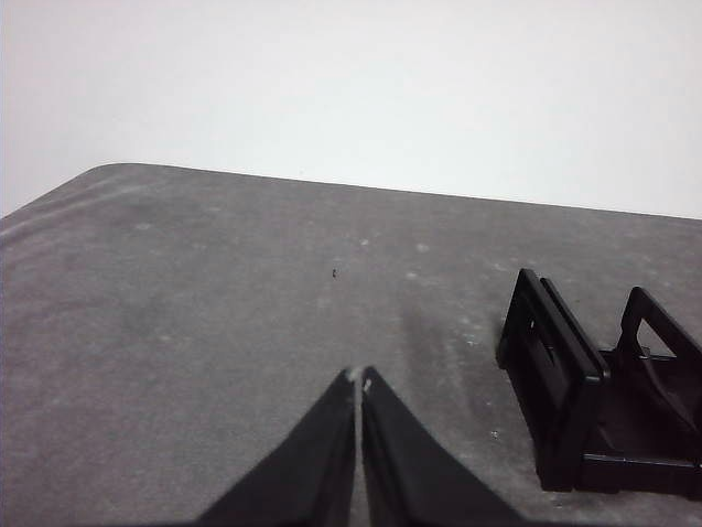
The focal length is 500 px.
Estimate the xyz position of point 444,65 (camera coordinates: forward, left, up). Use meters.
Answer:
(0.639, -0.119, 0.252)

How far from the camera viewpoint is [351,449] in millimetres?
108

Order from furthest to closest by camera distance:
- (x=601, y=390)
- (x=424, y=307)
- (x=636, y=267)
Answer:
(x=636, y=267)
(x=424, y=307)
(x=601, y=390)

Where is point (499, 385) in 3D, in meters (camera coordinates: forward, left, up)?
(0.353, -0.105, -0.086)

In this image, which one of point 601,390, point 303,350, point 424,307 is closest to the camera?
point 601,390

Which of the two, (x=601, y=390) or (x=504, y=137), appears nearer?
(x=601, y=390)

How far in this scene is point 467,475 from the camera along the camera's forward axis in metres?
0.077

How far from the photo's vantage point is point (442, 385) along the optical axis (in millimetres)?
347

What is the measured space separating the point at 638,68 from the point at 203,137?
1.887 ft

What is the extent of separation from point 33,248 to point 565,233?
0.593 metres

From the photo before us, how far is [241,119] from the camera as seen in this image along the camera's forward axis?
0.684 meters

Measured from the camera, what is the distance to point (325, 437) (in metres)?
0.089

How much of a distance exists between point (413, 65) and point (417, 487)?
63.9 centimetres

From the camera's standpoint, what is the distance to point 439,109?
663mm

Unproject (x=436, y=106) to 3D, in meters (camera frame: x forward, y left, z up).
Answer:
(0.662, -0.114, 0.208)

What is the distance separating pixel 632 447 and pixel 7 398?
38.0 cm

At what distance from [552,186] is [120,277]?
0.563m

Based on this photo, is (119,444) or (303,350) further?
(303,350)

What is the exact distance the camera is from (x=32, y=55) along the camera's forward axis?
2.165 feet

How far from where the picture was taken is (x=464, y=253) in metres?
0.550

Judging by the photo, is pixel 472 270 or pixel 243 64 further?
pixel 243 64

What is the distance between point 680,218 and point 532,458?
58.9 cm

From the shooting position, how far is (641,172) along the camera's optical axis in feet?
2.252
